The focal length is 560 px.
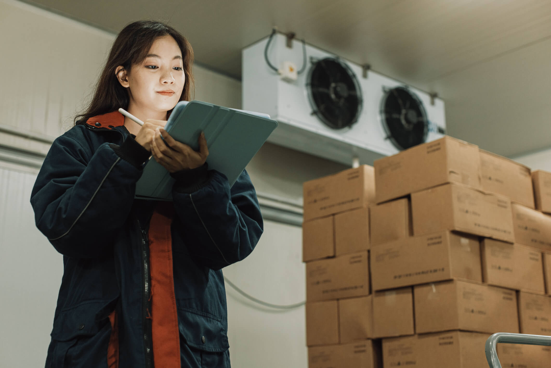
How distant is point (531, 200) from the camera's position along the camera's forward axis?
2568 mm

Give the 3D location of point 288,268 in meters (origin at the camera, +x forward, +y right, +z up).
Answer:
(3.38, 0.08, -0.51)

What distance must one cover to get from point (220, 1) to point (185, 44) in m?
1.53

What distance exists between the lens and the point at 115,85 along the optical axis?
1154 mm

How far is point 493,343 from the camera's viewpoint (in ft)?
4.49

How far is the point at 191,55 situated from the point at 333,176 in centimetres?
162

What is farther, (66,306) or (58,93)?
(58,93)

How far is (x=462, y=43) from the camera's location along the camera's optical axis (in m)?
3.07

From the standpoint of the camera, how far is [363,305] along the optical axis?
7.97 feet

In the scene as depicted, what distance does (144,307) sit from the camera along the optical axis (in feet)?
2.88

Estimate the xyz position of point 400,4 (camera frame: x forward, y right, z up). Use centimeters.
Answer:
(271, 61, 87)

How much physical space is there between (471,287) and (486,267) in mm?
145

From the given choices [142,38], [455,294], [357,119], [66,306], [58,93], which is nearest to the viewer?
[66,306]

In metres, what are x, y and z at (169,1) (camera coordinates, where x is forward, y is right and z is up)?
(2.64, -0.50, 0.86)

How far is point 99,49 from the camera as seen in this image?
9.38ft

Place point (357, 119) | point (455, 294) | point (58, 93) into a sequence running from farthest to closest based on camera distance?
point (357, 119), point (58, 93), point (455, 294)

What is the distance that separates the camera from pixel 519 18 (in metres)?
2.85

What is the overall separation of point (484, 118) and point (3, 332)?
326cm

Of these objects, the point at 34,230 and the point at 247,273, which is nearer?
the point at 34,230

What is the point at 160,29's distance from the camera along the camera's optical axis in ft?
3.87

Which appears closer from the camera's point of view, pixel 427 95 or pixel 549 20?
pixel 549 20

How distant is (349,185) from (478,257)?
693mm

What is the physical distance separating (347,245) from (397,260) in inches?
12.1
